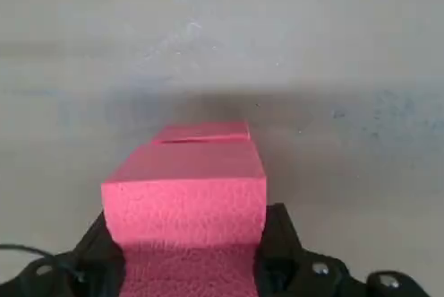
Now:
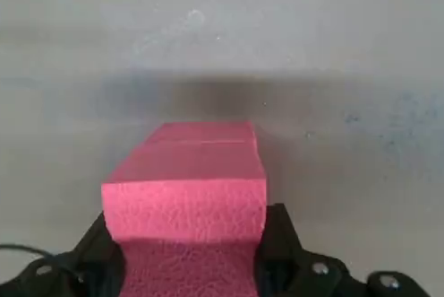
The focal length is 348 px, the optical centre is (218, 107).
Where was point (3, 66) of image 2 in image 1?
[18, 80]
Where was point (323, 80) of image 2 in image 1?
[312, 82]
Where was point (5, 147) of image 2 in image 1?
[21, 154]
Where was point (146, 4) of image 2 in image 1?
[148, 19]
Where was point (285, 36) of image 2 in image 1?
[275, 43]
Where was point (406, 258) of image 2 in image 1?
[398, 247]
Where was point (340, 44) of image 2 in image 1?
[326, 49]
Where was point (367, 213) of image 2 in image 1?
[359, 204]
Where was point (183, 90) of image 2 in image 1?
[184, 95]
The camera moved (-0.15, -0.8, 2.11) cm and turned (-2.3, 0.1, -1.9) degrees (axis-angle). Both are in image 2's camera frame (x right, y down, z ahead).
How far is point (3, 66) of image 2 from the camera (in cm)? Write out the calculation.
Same point in image 1: (18, 80)
Lens distortion: small
Without the rotation = (18, 80) rotated by (2.3, -0.1, 1.9) degrees = (18, 59)
Parallax in x = 18 - 3 = 15 px
Pixels from centre = 18 - 218 = -200 px
Depth = (focal length × move right - pixels from centre × move ahead) / parallax = (348 × (-0.15) - (-200) × 2.11) / 15 = (-52.2 - (-422)) / 15 = 369.8 / 15 = 24.7 cm
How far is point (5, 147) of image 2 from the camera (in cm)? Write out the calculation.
Same point in image 1: (21, 154)
Lens distortion: small
Without the rotation = (21, 154) rotated by (2.3, -0.1, 1.9) degrees = (20, 133)
Parallax in x = 20 - 5 = 15 px
Pixels from centre = 20 - 218 = -198 px
Depth = (focal length × move right - pixels from centre × move ahead) / parallax = (348 × (-0.15) - (-198) × 2.11) / 15 = (-52.2 - (-417.78)) / 15 = 365.58 / 15 = 24.4 cm
